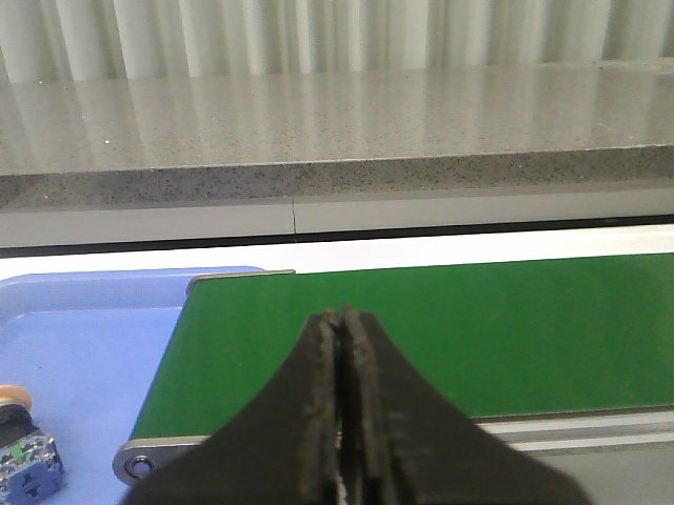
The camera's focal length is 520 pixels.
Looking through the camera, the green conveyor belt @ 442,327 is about thirty-two centimetres away.
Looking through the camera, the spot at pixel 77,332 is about forty-four centimetres away.
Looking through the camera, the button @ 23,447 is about twenty-nine centimetres away.
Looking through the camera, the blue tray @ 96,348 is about forty-two centimetres away.
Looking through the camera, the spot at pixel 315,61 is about one hundred eight centimetres away.
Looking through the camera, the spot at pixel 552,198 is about fifty-eight centimetres away.
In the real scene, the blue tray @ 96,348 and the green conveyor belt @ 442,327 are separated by twenty-eight centimetres, point to point.
